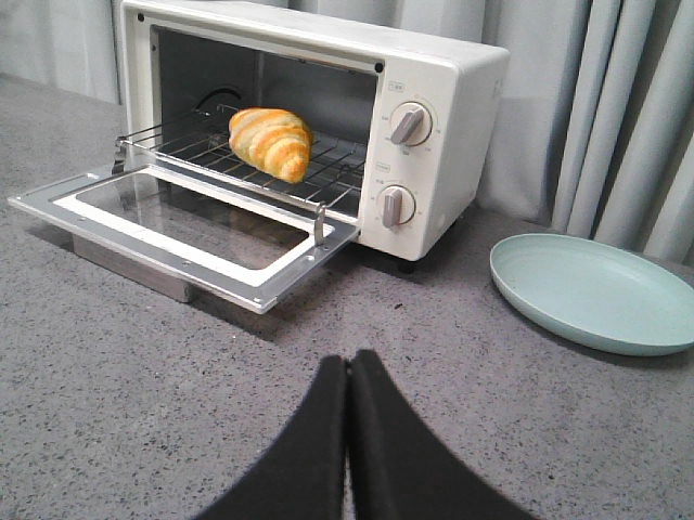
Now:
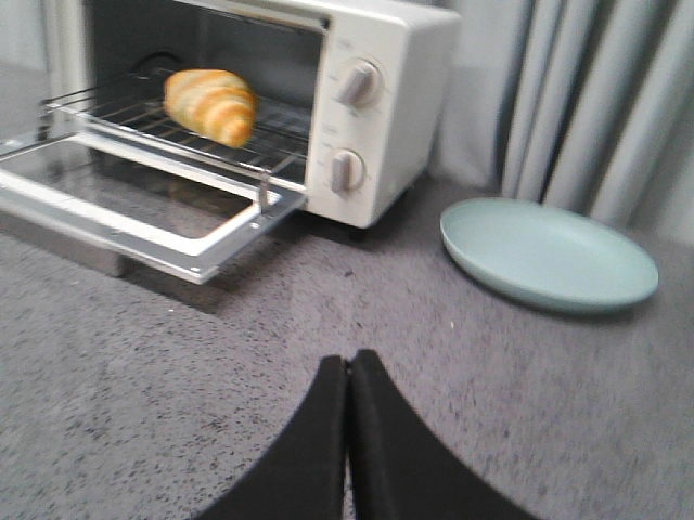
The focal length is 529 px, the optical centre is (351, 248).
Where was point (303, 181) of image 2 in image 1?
[356, 214]
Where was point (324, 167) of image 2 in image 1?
[377, 202]
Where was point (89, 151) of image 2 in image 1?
[157, 181]
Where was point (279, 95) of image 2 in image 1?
[333, 128]
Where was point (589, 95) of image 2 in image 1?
[642, 131]
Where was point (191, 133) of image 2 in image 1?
[252, 169]
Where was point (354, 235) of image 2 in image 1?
[404, 267]
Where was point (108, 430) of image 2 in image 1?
[180, 448]
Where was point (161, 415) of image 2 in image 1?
[225, 437]
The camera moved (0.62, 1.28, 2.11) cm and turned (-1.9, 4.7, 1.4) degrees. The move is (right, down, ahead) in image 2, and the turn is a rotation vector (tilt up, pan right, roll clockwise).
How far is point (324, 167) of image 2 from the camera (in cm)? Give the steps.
Same point in image 1: (377, 202)
Lens distortion: small
With the camera's turn undone = (377, 202) rotated by (1.9, -4.7, -1.4) degrees = (332, 184)
Parallax in y = 184 − 167 = 17 px
Pixels from centre = 184 − 248 = -64 px
Depth = (focal length × move down − pixels from centre × move ahead) / parallax = (529 × 1.28 − (-64) × 2.11) / 17 = (677.12 − (-135.04)) / 17 = 812.16 / 17 = 47.8 cm
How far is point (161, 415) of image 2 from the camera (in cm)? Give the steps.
Same point in image 1: (225, 437)
Lens distortion: small
With the camera's turn undone = (225, 437) rotated by (1.9, -4.7, -1.4) degrees = (184, 425)
Parallax in x = 184 − 161 = 23 px
Pixels from centre = 184 − 351 = -167 px
Depth = (focal length × move right − pixels from centre × move ahead) / parallax = (529 × 0.62 − (-167) × 2.11) / 23 = (327.98 − (-352.37)) / 23 = 680.35 / 23 = 29.6 cm
